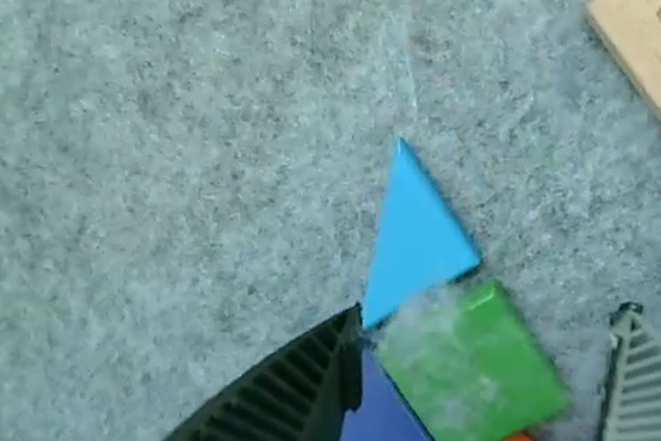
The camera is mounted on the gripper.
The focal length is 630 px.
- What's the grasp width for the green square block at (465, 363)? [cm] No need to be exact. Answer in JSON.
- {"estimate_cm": 3}
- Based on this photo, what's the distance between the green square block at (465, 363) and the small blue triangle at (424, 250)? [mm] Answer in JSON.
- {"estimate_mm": 29}
